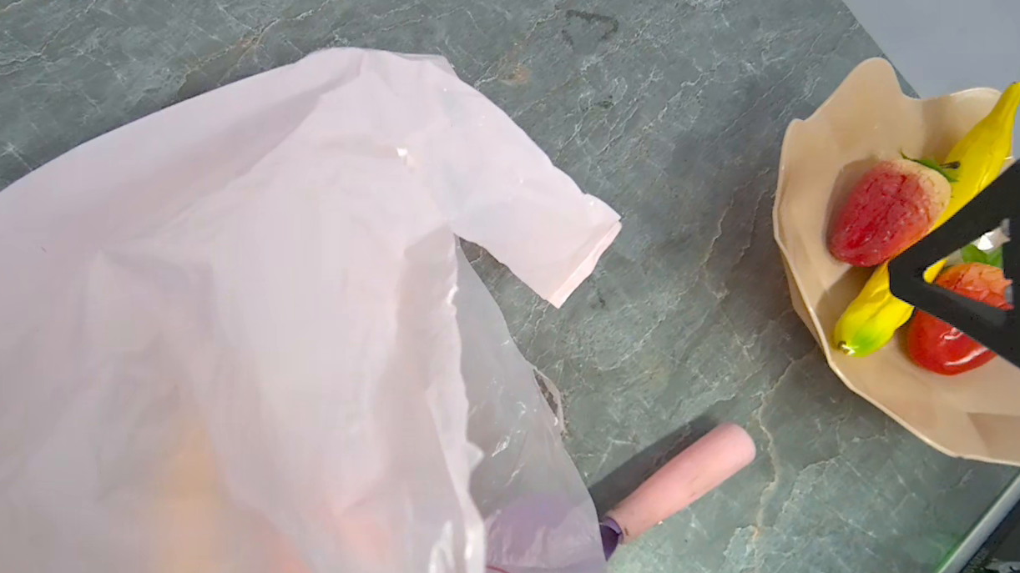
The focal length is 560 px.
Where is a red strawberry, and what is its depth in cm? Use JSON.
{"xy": [893, 206], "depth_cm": 35.0}
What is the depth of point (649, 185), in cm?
38.9
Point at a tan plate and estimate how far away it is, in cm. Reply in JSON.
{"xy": [993, 414], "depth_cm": 35.0}
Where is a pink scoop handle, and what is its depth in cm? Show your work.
Pixel: (721, 453)
Edge pixels: (620, 526), (747, 434)
Apparent size = sqrt((747 - 620)^2 + (526 - 434)^2) = 157 px
True size ≈ 9.1 cm
Distance = focal length * true size / apparent size = 560 * 9.1 / 157 = 32.5 cm
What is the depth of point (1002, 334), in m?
0.184
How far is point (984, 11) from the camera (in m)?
0.452
